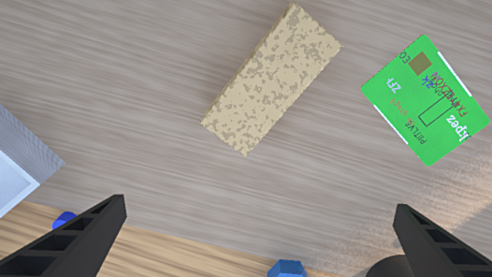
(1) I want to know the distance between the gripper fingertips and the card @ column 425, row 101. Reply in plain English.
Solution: approx 17.4 centimetres
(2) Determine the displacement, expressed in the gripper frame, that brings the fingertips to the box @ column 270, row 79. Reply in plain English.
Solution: You'd move 0.5 centimetres to the right, 2.7 centimetres up and 10.1 centimetres forward.
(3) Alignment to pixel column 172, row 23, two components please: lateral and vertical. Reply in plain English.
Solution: Just 6.0 centimetres to the left and 5.6 centimetres up.
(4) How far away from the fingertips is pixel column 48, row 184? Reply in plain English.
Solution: roughly 22.6 centimetres
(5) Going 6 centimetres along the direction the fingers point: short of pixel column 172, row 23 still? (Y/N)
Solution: Y.
